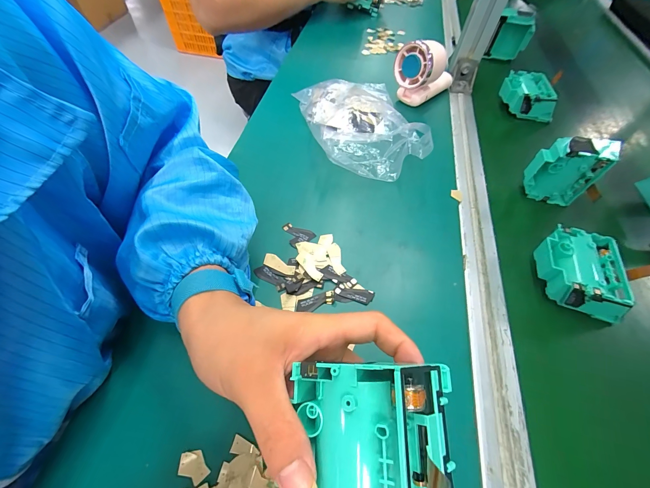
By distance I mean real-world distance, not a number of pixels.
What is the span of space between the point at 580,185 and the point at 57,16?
1.590ft

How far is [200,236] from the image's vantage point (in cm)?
20.8

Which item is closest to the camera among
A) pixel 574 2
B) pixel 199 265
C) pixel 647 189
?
pixel 199 265

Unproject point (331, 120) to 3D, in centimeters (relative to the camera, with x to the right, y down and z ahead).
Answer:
(1.0, -17.4, 40.6)

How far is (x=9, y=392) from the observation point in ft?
0.497

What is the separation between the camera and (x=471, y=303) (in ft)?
0.909

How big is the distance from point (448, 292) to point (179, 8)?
2220 mm

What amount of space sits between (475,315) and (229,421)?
0.753 feet

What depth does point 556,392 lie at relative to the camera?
1.969ft

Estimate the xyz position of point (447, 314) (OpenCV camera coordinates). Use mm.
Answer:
(114, 65, 268)

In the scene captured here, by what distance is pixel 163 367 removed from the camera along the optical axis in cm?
23.6

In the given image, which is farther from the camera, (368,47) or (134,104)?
(368,47)

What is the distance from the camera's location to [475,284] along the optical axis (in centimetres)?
28.9

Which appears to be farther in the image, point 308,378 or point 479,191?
point 479,191

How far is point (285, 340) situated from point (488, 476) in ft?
0.608

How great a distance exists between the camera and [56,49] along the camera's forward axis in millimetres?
156

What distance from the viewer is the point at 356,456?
12.6 centimetres

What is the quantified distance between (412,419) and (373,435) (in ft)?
0.069

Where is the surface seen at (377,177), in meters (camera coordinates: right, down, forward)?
(0.066, -0.083, 0.362)

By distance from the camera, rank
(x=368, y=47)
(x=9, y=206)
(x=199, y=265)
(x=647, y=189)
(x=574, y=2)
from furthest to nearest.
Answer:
1. (x=574, y=2)
2. (x=368, y=47)
3. (x=647, y=189)
4. (x=199, y=265)
5. (x=9, y=206)

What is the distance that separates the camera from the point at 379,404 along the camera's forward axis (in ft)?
0.431

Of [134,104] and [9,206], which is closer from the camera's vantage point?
[9,206]

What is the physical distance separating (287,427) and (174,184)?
19.0 centimetres
